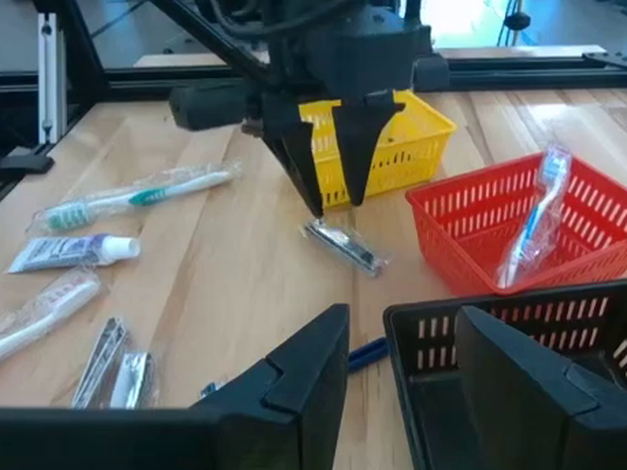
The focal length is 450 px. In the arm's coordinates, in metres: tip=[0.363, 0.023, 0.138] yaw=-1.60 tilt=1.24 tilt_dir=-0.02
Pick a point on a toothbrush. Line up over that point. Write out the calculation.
Toothbrush: pixel (70, 215)
Spot straight below the gripper: below the picture
Error right in the picture ≈ -0.270 m
Error up in the picture ≈ 0.235 m
Picture right, in the arm's axes = (cos(yaw), sin(yaw)) = (cos(-1.60), sin(-1.60)) = (-0.029, -1.000)
Picture up, in the arm's axes = (-sin(yaw), cos(yaw)) = (1.000, -0.029)
Move = error right × picture right + error up × picture up = -0.270 × (-0.029, -1.000) + 0.235 × (1.000, -0.029) = (0.243, 0.263) m
New position = tip + move = (0.363, 0.023) + (0.243, 0.263) = (0.606, 0.286) m
Distance to move = √(0.243² + 0.263²) = 0.358 m
Already lined up (within 0.02 m)? 0.358 ≥ 0.02, so no
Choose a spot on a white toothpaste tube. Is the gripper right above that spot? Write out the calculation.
White toothpaste tube: pixel (97, 250)
Spot straight below the gripper: below the picture
Error right in the picture ≈ -0.220 m
Error up in the picture ≈ 0.185 m
Picture right, in the arm's axes = (cos(yaw), sin(yaw)) = (cos(-1.60), sin(-1.60)) = (-0.029, -1.000)
Picture up, in the arm's axes = (-sin(yaw), cos(yaw)) = (1.000, -0.029)
Move = error right × picture right + error up × picture up = -0.220 × (-0.029, -1.000) + 0.185 × (1.000, -0.029) = (0.191, 0.215) m
New position = tip + move = (0.363, 0.023) + (0.191, 0.215) = (0.554, 0.238) m
Distance to move = √(0.191² + 0.215²) = 0.288 m
Lined up (within 0.02 m)? 0.288 ≥ 0.02, so no
